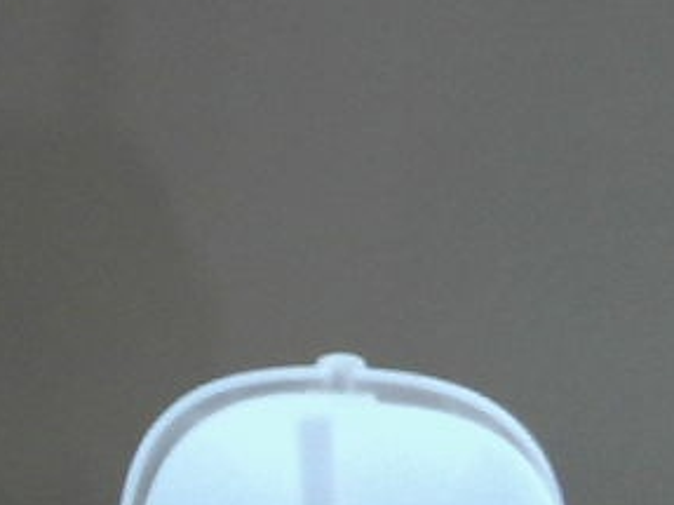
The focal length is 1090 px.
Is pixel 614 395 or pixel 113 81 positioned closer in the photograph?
pixel 113 81

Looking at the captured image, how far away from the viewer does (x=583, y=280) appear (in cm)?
21.6

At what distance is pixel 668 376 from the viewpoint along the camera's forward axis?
22.4cm

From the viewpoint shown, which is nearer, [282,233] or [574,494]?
[282,233]

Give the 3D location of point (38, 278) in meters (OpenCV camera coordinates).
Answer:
(-0.054, 0.005, 0.194)

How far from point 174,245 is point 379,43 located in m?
0.053

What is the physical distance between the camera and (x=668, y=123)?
214 millimetres

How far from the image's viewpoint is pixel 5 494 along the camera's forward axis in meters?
0.201

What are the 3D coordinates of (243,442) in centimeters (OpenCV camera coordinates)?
(-1.2, 2.5, 14.3)

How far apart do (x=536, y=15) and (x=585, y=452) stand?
0.284ft

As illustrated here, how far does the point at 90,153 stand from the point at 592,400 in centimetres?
10.9

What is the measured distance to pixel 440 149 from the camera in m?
0.205

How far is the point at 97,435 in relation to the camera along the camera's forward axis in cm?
20.2

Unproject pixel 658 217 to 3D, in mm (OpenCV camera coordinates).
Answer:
(62, -7, 217)

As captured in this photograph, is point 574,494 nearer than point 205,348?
No

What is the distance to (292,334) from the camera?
0.206 metres

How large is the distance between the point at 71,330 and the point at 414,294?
0.065 meters

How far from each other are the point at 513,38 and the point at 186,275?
7.5 centimetres

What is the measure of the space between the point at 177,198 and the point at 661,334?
9.9 cm

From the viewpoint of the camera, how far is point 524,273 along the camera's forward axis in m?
0.214

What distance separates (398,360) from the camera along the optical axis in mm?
212
